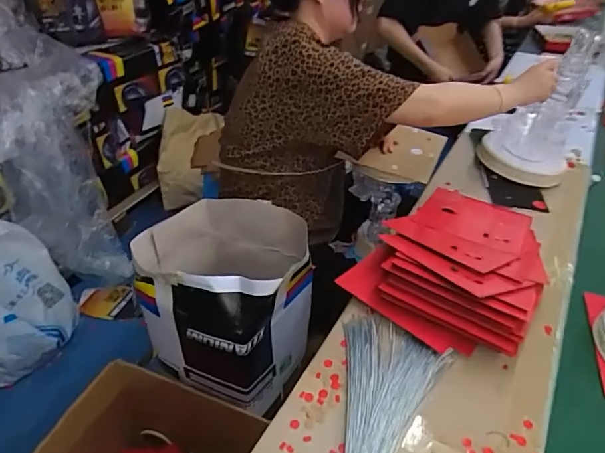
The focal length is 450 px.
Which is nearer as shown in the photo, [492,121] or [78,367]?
[492,121]

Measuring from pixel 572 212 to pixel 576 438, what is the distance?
0.484 m

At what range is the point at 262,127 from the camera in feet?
3.286

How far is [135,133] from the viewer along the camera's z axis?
203.4cm

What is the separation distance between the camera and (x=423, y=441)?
2.039 feet

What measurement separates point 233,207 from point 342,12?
1.582 feet

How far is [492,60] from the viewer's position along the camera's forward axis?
1.819 m

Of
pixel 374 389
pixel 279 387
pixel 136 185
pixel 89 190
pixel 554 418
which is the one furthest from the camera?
pixel 136 185

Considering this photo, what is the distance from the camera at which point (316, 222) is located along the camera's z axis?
3.818ft

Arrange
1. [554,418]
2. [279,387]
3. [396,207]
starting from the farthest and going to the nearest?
[396,207] > [279,387] > [554,418]

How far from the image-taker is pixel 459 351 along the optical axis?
72.1 cm

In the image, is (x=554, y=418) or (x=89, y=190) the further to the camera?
(x=89, y=190)

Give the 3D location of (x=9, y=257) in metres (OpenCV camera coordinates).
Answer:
(-0.916, 0.097, 1.416)

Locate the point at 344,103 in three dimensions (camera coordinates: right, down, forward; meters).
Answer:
(0.084, -0.245, 0.899)

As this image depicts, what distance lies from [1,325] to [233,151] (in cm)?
94.5

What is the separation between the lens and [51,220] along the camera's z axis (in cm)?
167.7

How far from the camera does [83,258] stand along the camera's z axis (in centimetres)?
183.0

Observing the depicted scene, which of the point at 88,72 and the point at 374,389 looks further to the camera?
the point at 88,72

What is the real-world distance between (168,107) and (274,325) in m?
1.545

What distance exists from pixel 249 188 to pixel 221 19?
1779 millimetres

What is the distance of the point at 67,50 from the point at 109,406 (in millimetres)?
1306

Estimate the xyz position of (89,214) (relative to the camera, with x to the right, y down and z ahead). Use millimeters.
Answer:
(-850, -49, 1806)

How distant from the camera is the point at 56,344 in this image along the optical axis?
1.507 metres
